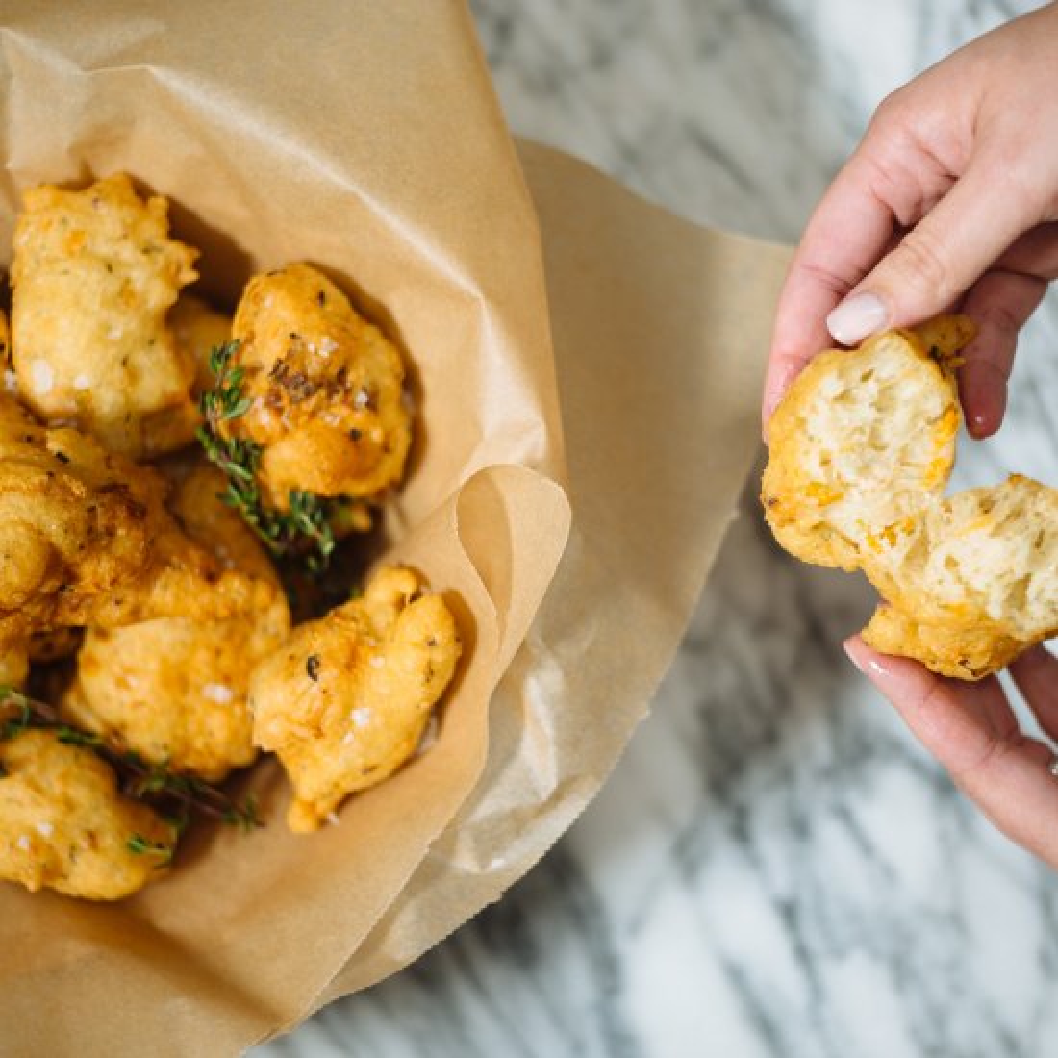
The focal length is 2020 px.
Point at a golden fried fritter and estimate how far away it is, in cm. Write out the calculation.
Position in the image: (185, 658)
Edge pixels: (147, 758), (220, 474)
Span in pixels = √((220 - 147)² + (758 - 474)²) = 293 px
Actual span ≈ 7.1 cm
Depth = focal length × actual span / span in pixels = 2020 × 7.1 / 293 = 48.9 cm
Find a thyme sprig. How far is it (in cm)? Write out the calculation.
Position in the image: (245, 474)
Edge pixels: (210, 352), (314, 572)
Span in pixels = √((314 - 210)² + (572 - 352)²) = 243 px
Actual span ≈ 5.9 cm
Depth = focal length × actual span / span in pixels = 2020 × 5.9 / 243 = 49.0 cm
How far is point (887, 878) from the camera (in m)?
0.549
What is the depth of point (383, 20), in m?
0.471
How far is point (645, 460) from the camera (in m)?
0.503
